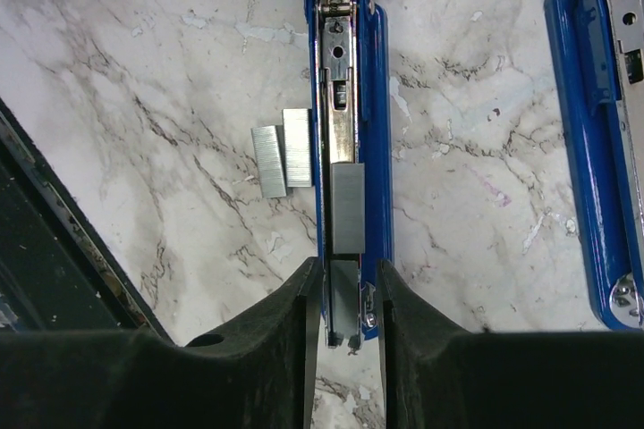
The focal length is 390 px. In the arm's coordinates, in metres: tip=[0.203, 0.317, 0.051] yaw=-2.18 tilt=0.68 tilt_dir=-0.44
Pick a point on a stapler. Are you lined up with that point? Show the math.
Stapler: at (611, 40)
Going straight down, the gripper lands at: (354, 260)
Error right in the picture ≈ 0.090 m
Error up in the picture ≈ 0.080 m
Picture right, in the arm's axes = (cos(yaw), sin(yaw)) = (cos(-2.18), sin(-2.18)) = (-0.572, -0.820)
Picture up, in the arm's axes = (-sin(yaw), cos(yaw)) = (0.820, -0.572)
Move = error right × picture right + error up × picture up = 0.090 × (-0.572, -0.820) + 0.080 × (0.820, -0.572) = (0.014, -0.120) m
Goal = tip + move = (0.203, 0.317) + (0.014, -0.120) = (0.217, 0.197) m
Distance to move = √(0.014² + (-0.120)²) = 0.121 m
Lined up (within 0.02 m)? 0.121 ≥ 0.02, so no
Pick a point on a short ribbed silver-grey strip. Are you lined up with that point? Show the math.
Short ribbed silver-grey strip: at (266, 136)
Going straight down, the gripper lands at: (354, 260)
Error right in the picture ≈ -0.043 m
Error up in the picture ≈ 0.049 m
Picture right, in the arm's axes = (cos(yaw), sin(yaw)) = (cos(-2.18), sin(-2.18)) = (-0.572, -0.820)
Picture up, in the arm's axes = (-sin(yaw), cos(yaw)) = (0.820, -0.572)
Move = error right × picture right + error up × picture up = -0.043 × (-0.572, -0.820) + 0.049 × (0.820, -0.572) = (0.065, 0.007) m
Goal = tip + move = (0.203, 0.317) + (0.065, 0.007) = (0.268, 0.324) m
Distance to move = √(0.065² + 0.007²) = 0.065 m
Lined up (within 0.02 m)? 0.065 ≥ 0.02, so no
